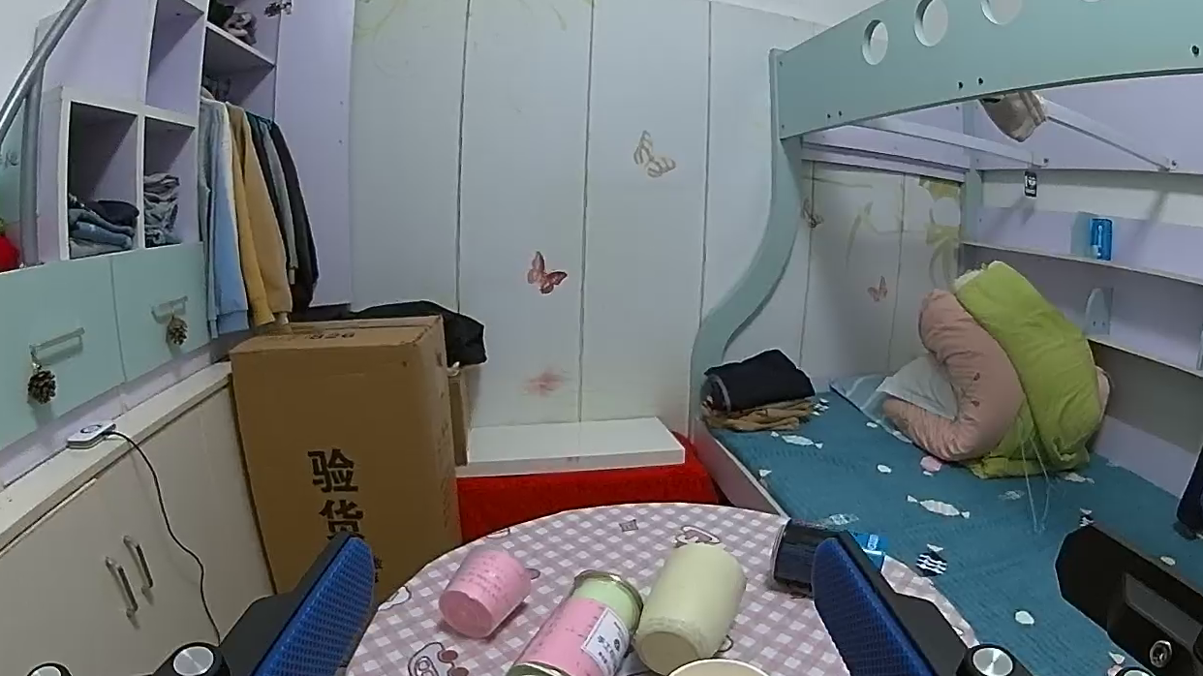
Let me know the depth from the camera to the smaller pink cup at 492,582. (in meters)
~0.503 m
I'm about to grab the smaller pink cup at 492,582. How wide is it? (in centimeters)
~6.2 cm
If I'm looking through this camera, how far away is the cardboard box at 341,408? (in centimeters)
~115.8 cm
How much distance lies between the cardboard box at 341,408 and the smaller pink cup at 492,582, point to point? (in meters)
~0.793 m
